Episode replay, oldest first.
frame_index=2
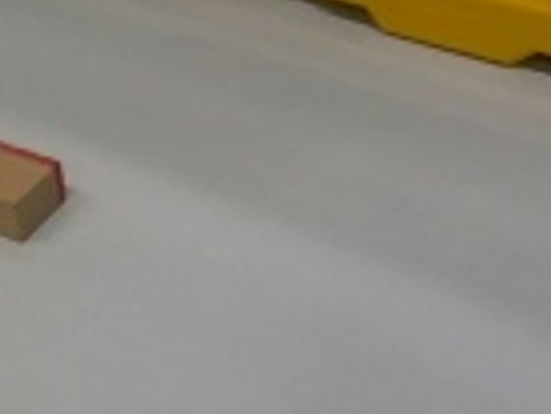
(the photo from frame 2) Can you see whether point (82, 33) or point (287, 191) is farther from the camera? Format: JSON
{"value": "point (82, 33)"}
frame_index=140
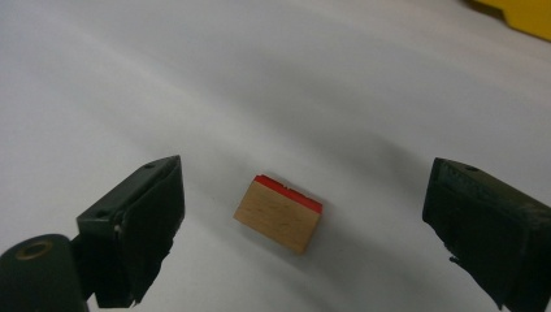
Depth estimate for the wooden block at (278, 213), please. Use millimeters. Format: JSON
{"value_mm": 130}
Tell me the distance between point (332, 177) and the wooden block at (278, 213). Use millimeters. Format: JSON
{"value_mm": 37}
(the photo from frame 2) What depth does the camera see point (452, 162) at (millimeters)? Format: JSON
{"value_mm": 291}
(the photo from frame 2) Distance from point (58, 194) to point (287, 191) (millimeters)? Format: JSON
{"value_mm": 71}
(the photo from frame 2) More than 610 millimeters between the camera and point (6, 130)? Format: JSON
{"value": false}
